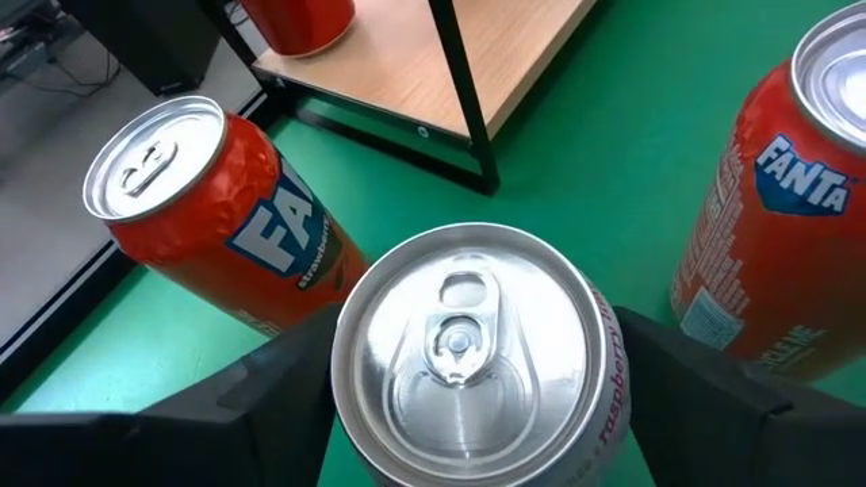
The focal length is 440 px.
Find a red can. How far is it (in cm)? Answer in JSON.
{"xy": [302, 26], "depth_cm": 27.2}
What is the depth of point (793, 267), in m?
0.106
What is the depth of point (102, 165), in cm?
15.2
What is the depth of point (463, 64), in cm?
18.1
